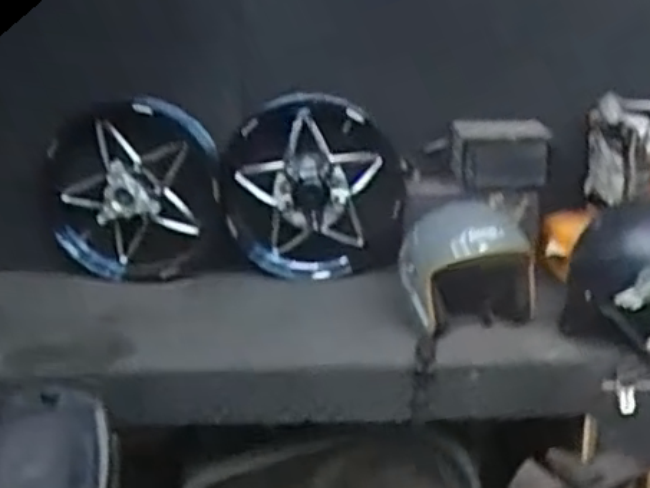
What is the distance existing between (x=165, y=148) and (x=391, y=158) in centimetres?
48.2

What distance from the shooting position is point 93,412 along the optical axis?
4.636 feet

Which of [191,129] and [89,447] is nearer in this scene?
[89,447]

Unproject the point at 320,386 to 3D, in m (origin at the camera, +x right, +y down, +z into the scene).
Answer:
(-0.007, 0.244, 1.500)

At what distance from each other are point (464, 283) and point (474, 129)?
50.5cm

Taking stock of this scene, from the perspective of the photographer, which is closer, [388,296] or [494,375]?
[494,375]

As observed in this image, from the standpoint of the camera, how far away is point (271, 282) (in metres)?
1.943

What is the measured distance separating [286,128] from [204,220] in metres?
0.269

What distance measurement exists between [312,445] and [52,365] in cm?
49.6

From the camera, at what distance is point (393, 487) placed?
1.661 meters

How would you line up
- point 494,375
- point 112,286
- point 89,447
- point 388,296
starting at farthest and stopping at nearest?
1. point 112,286
2. point 388,296
3. point 494,375
4. point 89,447

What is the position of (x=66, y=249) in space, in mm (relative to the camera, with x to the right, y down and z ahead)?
(-564, 11, 1945)

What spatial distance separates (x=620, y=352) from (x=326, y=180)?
2.381ft

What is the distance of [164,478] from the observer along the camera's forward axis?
1.741 metres

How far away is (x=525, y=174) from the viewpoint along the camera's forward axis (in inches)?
77.83

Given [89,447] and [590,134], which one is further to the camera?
[590,134]

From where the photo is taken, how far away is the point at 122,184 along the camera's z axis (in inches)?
72.31

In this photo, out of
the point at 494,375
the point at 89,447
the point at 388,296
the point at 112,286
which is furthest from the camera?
the point at 112,286

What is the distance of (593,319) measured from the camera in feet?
4.980

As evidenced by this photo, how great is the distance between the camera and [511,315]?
158.8 cm

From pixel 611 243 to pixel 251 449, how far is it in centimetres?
77.8

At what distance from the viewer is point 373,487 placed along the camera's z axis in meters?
1.671

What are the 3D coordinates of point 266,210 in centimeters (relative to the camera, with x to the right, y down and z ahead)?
(-12.8, -7.4, 192.2)
